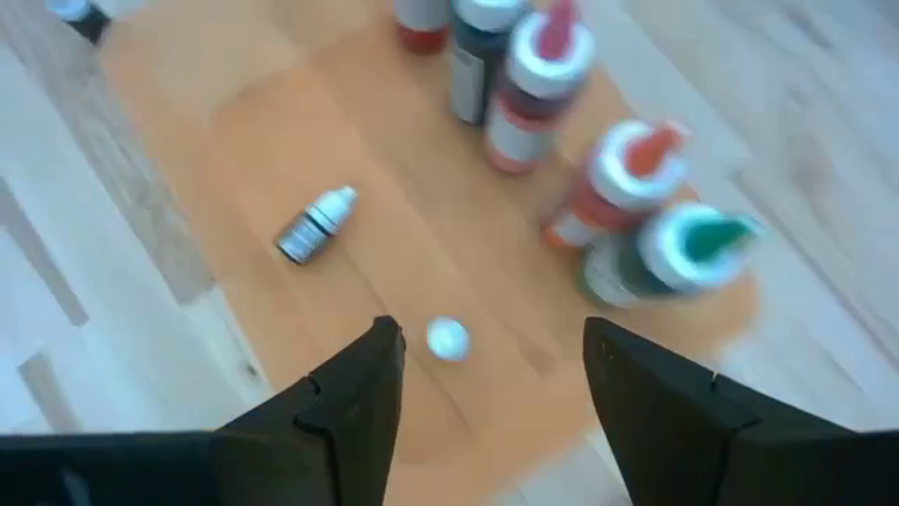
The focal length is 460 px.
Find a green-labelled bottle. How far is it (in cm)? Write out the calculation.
Position in the image: (679, 257)
Opposite edges: (663, 211), (679, 294)
Size in the image = √((679 - 663)² + (294 - 211)²) = 85 px
True size ≈ 3.1 cm
Distance from the camera = focal length · true size / size in the image = 460 · 3.1 / 85 = 16.8 cm
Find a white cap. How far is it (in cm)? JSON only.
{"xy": [548, 78], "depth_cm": 16.5}
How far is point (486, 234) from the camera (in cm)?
25.4
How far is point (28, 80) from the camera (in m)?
0.27
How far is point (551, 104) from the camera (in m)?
0.18
